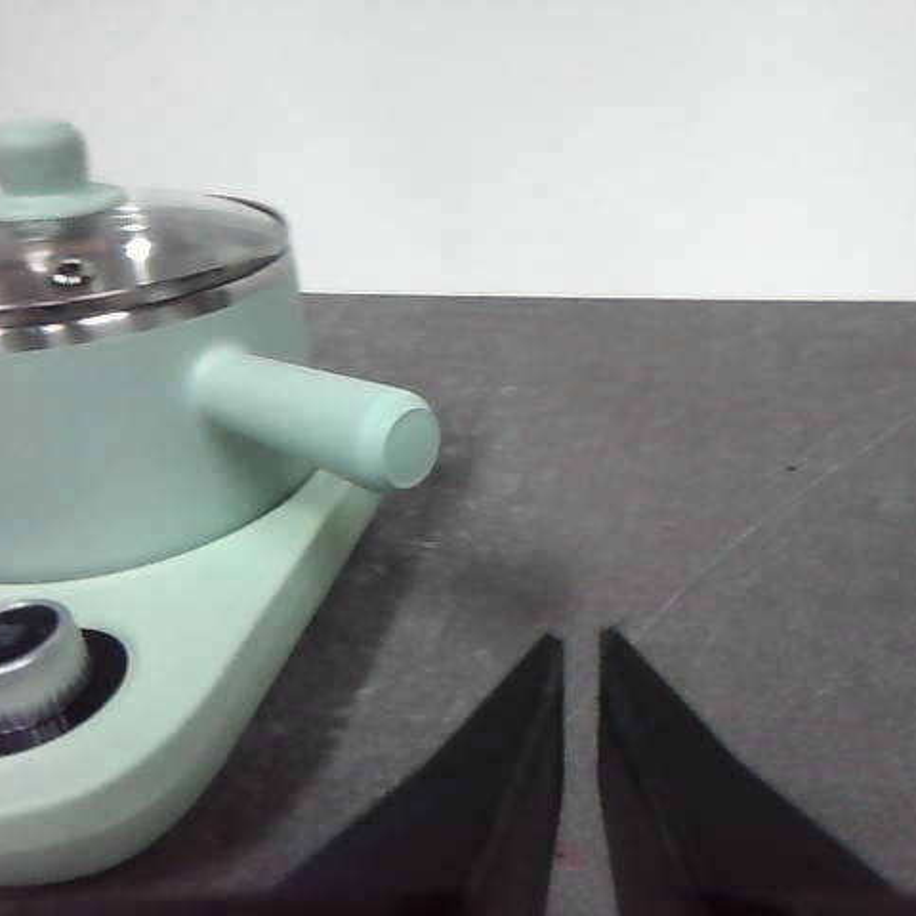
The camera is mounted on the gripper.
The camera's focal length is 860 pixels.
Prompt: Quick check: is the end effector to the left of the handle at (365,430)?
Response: No.

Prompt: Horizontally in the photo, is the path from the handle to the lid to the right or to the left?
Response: Left.

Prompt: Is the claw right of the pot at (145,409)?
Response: Yes.

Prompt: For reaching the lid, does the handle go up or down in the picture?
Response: Up.

